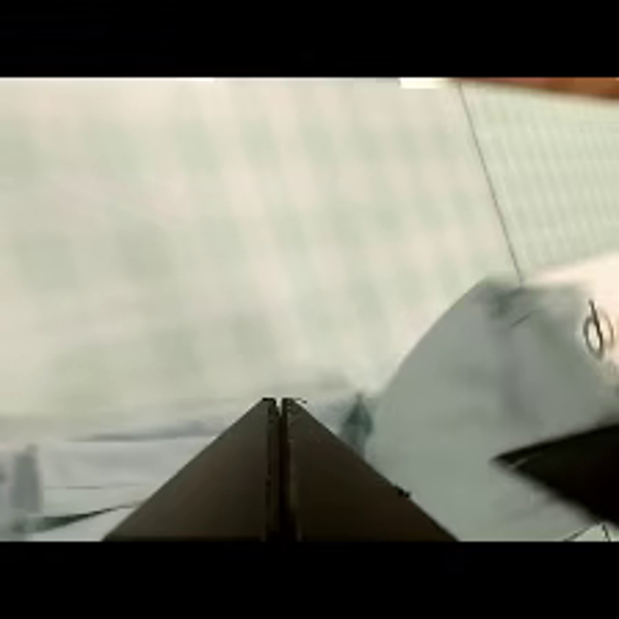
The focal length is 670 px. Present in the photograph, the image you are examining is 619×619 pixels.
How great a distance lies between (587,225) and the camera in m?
1.045

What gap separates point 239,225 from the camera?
56.2 cm

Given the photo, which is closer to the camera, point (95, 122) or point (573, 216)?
point (95, 122)

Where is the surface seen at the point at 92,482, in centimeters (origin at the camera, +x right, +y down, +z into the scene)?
(-12.7, 10.5, 43.1)

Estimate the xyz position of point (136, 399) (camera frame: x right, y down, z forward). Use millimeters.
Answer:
(-106, 55, 464)

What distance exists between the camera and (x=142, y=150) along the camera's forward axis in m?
0.512

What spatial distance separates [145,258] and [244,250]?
0.318 feet

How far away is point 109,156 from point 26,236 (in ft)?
0.310

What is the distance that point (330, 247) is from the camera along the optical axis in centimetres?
63.3

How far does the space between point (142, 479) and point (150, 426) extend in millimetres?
36

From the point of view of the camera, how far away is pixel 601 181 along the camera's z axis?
1128mm

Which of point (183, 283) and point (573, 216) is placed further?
point (573, 216)

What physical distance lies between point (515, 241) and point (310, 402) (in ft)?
1.471

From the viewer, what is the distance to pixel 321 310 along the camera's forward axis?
0.606 metres

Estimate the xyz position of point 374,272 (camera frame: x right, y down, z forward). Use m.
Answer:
(0.086, -0.048, 0.668)

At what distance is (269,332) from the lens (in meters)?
0.558

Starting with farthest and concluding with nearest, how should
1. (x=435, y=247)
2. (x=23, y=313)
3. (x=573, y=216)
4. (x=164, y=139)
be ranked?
(x=573, y=216) → (x=435, y=247) → (x=164, y=139) → (x=23, y=313)

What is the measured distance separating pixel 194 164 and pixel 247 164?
0.189 feet

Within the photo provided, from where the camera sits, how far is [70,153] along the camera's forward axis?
470mm

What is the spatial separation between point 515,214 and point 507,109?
6.88 inches

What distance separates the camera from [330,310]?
0.613m

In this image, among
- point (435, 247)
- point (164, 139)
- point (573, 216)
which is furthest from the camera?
point (573, 216)
